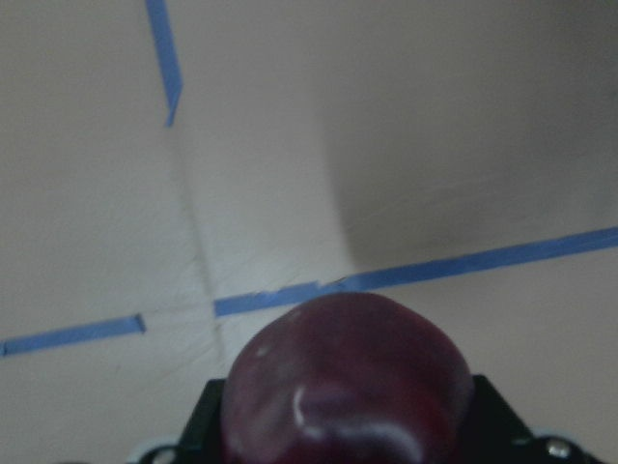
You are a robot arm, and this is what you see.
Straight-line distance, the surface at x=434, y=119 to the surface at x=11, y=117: 220mm.
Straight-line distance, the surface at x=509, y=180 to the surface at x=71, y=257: 235mm.
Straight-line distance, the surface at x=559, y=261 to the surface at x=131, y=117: 229mm.
